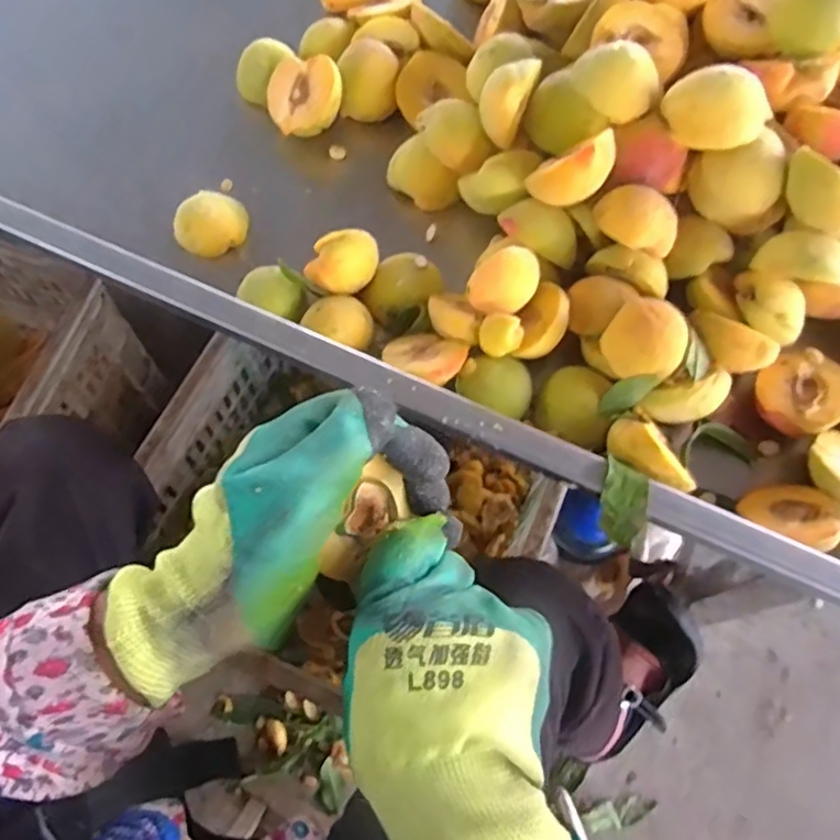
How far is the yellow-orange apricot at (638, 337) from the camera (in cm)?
44.7
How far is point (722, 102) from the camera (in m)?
0.45
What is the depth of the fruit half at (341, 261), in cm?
48.1
